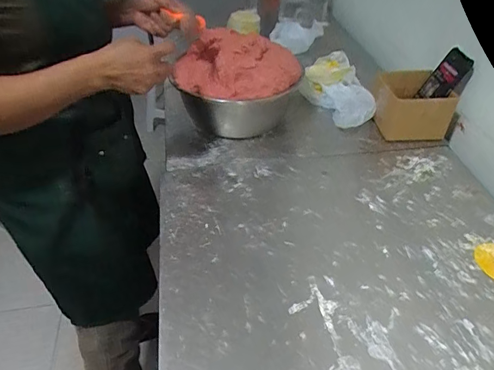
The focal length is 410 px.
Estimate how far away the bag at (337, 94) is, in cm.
93.6
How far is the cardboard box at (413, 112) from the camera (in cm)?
90.4
